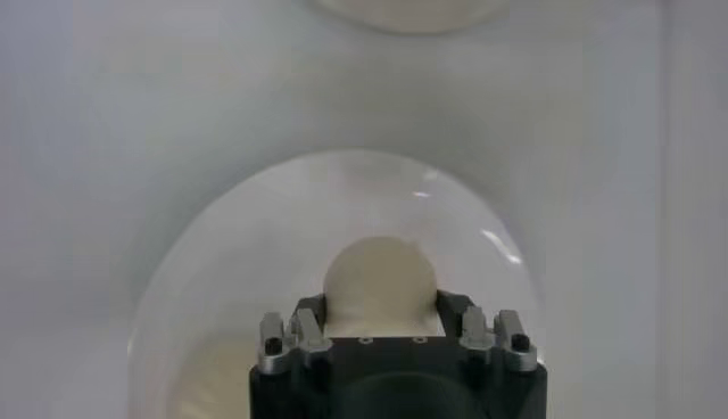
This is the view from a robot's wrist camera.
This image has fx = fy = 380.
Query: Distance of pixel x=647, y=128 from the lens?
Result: Its depth is about 36.7cm.
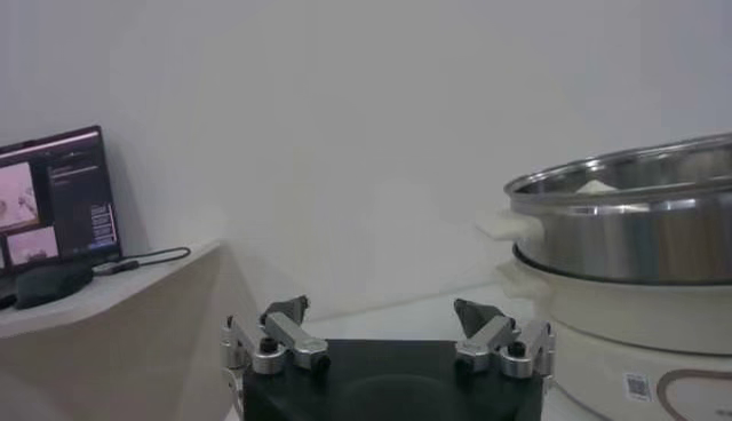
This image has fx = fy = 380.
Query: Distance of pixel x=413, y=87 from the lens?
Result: Its depth is about 68.7cm.
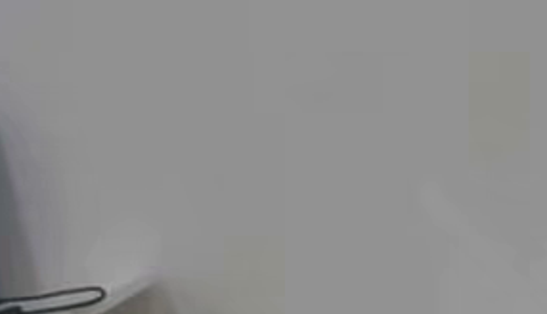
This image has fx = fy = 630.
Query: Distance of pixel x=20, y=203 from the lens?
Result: Its depth is about 81.3cm.
